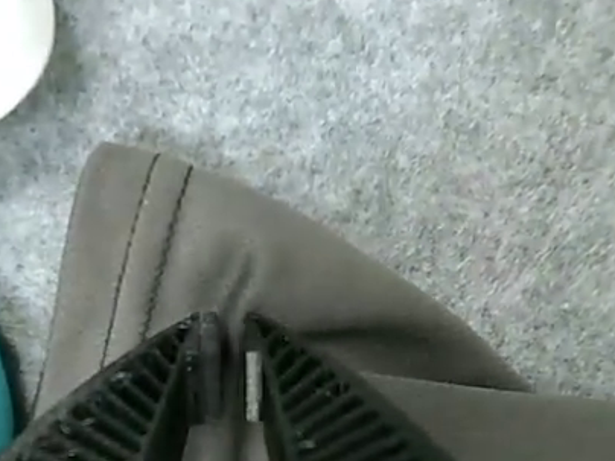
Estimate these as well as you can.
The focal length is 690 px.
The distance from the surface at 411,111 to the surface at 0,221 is 8 centimeters.
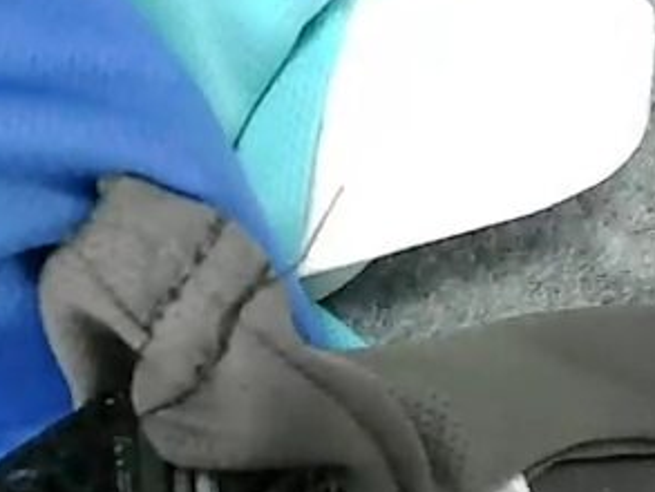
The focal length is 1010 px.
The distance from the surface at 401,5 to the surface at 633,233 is 5 centimeters.
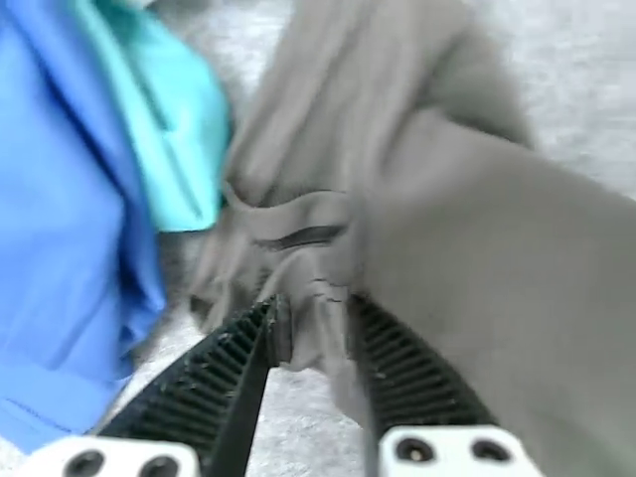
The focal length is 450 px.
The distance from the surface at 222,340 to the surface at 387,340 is 4 centimeters.
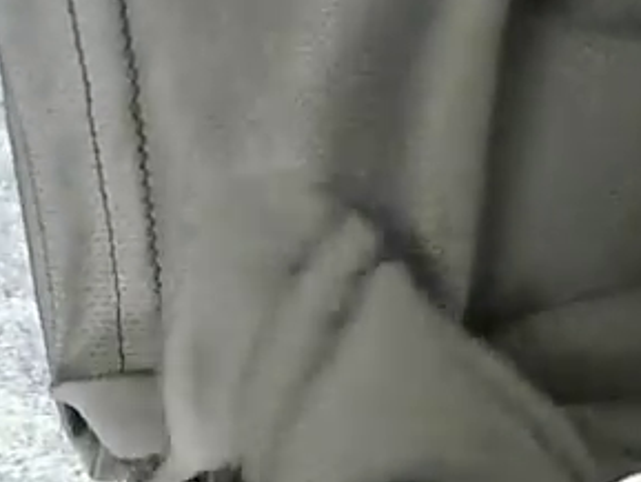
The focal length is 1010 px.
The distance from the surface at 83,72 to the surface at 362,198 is 4 centimeters.
